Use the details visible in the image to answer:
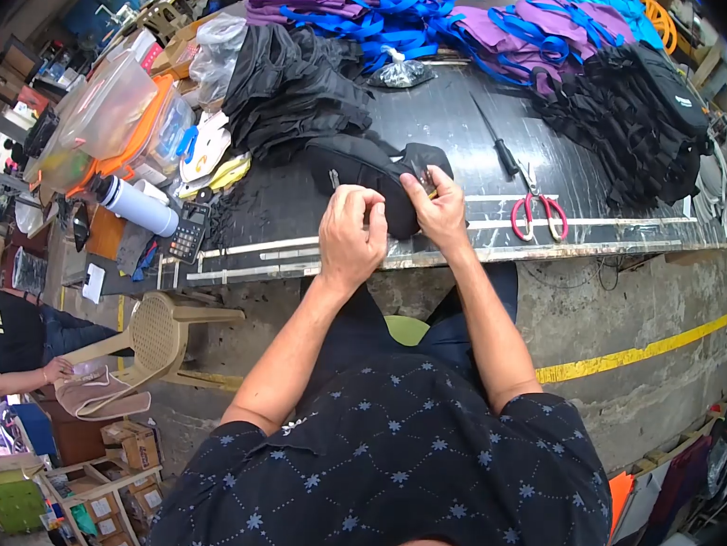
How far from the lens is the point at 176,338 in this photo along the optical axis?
960 mm

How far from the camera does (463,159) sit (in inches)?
22.38

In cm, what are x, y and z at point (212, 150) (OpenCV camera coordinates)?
(-38.3, -31.8, 62.0)

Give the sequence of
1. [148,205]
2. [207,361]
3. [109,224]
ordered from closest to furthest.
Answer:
[148,205] < [109,224] < [207,361]

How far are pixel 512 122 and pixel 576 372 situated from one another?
118.5cm

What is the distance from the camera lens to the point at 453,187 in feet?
1.23

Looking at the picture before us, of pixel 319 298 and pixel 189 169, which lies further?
pixel 189 169

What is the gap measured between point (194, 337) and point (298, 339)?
1.43 m

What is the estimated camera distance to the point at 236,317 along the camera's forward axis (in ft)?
4.53

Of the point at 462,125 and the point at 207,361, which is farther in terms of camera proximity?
the point at 207,361

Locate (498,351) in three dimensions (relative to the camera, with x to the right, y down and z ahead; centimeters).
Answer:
(20.1, 11.4, 38.2)

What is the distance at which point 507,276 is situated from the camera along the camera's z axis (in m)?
0.62

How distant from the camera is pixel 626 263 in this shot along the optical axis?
1.05 m

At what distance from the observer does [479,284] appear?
394 mm

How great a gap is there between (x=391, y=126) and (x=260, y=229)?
0.38 m

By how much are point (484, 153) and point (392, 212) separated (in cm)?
26.8

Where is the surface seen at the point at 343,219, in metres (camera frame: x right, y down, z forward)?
(-0.024, -0.067, 0.357)

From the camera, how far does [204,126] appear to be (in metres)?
0.69

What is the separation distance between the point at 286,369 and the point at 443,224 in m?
0.29

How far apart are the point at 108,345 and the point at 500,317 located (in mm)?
1593

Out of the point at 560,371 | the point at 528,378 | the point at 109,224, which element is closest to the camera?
the point at 528,378

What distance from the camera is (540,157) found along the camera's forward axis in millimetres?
541

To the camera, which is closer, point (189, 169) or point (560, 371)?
point (189, 169)
